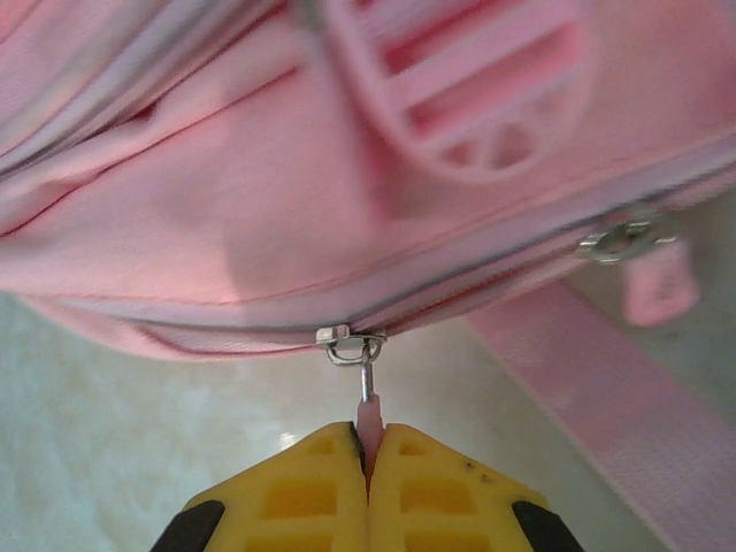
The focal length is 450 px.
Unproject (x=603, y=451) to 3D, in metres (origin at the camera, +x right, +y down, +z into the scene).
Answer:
(0.056, 0.040, 0.106)

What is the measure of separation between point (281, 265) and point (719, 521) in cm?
10.9

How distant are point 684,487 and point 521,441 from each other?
0.115 ft

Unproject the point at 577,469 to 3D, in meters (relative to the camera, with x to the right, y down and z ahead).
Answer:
(0.050, 0.045, 0.108)

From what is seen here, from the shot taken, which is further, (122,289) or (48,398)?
(48,398)

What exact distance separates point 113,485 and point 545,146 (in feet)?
0.610

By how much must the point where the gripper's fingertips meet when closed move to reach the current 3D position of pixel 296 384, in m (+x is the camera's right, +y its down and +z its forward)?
(-0.023, -0.003, 0.049)

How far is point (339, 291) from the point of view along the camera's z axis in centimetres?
9.9

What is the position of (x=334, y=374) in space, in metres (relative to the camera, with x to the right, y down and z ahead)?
(-0.010, 0.028, 0.137)

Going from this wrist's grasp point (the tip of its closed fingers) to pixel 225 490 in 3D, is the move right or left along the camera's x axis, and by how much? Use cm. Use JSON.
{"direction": "left", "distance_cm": 2.2}

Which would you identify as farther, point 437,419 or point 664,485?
point 437,419

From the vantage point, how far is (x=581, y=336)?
0.110 meters

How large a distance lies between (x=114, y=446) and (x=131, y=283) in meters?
0.100

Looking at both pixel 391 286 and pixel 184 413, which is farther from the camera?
pixel 184 413

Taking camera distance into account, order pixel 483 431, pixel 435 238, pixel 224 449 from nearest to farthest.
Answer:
pixel 435 238, pixel 483 431, pixel 224 449

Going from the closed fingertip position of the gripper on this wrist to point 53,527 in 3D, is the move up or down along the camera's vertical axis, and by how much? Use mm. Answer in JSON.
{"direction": "down", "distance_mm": 63}

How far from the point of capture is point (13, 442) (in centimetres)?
19.6

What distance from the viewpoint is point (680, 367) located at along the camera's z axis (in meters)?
0.102

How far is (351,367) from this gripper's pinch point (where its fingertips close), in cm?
4.3

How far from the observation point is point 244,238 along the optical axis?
9.8 centimetres

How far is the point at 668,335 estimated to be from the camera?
0.340 ft

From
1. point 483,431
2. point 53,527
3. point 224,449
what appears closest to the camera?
point 483,431

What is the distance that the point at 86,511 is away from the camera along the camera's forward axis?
17.3 cm

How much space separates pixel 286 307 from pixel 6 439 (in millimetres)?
182

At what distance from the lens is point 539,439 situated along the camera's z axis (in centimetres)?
11.2

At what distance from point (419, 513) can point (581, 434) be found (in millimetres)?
65

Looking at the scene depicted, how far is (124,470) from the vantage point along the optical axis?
0.168 metres
